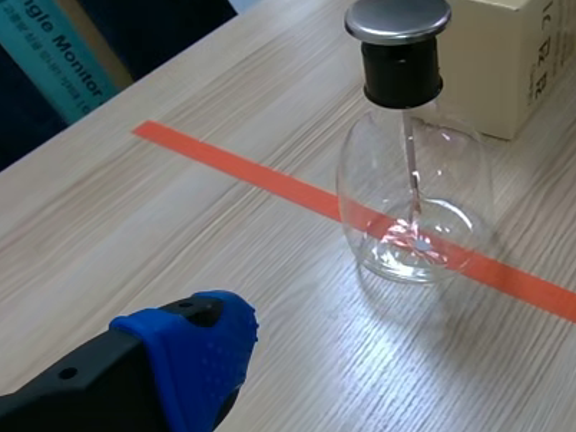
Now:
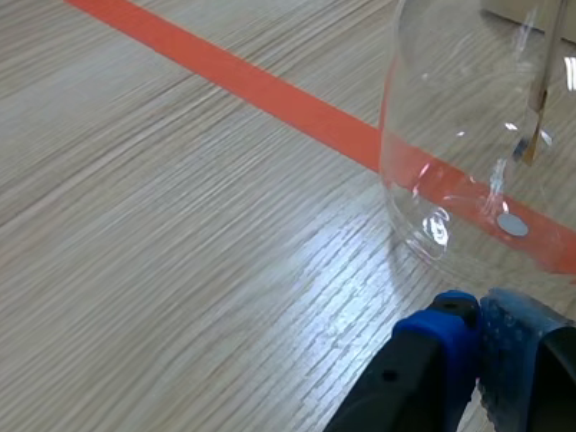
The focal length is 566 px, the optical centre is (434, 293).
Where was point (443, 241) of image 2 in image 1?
[384, 259]
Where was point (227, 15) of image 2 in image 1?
[254, 139]
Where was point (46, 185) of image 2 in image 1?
[172, 254]
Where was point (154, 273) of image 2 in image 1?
[235, 292]
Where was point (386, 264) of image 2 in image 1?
[354, 274]
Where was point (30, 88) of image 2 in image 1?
[151, 201]
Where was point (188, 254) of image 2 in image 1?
[251, 281]
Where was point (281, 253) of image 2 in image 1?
[299, 274]
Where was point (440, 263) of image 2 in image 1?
[382, 270]
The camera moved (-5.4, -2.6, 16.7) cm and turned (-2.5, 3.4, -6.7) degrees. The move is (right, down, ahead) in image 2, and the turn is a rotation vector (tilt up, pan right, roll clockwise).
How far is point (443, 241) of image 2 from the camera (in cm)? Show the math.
Same point in image 1: (384, 259)
Lens distortion: small
Without the rotation = (384, 259) rotated by (2.5, -3.4, 6.7) degrees = (356, 226)
Disparity in x = 356 - 443 = -87 px
Pixels from centre = 356 - 434 = -78 px
Depth = (focal length × move right - pixels from centre × move ahead) / disparity = (566 × (-5.4) - (-78) × 16.7) / (-87) = (-3056.4 - (-1302.6)) / (-87) = -1753.8 / (-87) = 20.2 cm
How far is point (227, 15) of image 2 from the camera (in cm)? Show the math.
Same point in image 1: (254, 139)
Lens distortion: small
Without the rotation = (254, 139) rotated by (2.5, -3.4, 6.7) degrees = (235, 86)
Disparity in y = 86 - 15 = 71 px
Pixels from centre = 86 - 293 = -207 px
Depth = (focal length × move down - pixels from centre × move ahead) / disparity = (566 × (-2.6) - (-207) × 16.7) / 71 = (-1471.6 - (-3456.9)) / 71 = 1985.3 / 71 = 28.0 cm
